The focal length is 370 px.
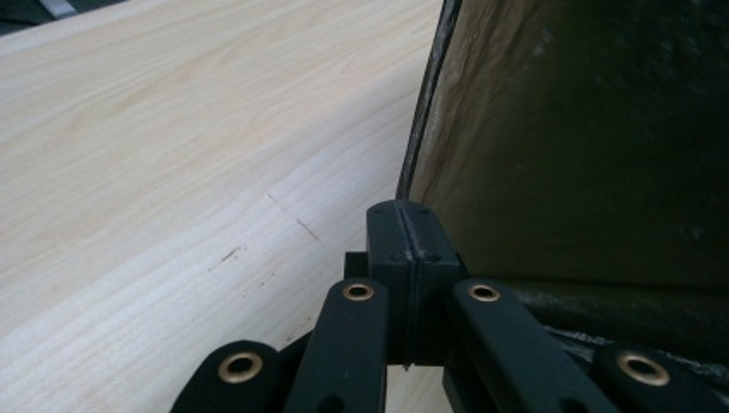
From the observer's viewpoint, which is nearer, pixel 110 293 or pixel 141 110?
pixel 110 293

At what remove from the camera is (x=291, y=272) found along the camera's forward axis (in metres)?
0.21

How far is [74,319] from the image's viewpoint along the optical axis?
0.18 m

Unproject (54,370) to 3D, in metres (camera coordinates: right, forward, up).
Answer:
(-0.144, 0.172, -0.076)

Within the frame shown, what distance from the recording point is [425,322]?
0.08 m

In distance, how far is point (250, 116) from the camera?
0.28m

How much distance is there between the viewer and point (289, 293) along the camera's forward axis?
20.6cm

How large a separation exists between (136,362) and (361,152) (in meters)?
0.18

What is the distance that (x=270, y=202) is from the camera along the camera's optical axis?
0.778 feet

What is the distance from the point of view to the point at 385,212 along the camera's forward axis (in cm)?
12.2

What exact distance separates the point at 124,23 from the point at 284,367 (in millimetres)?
361

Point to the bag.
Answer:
(583, 129)

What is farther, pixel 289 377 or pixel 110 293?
pixel 110 293

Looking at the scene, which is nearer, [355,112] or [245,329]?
[245,329]

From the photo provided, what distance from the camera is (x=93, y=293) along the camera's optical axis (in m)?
0.19

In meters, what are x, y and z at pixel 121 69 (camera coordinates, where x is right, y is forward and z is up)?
(-0.185, 0.281, 0.104)

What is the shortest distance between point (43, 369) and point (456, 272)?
0.658 ft

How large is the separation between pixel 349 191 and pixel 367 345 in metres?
0.19
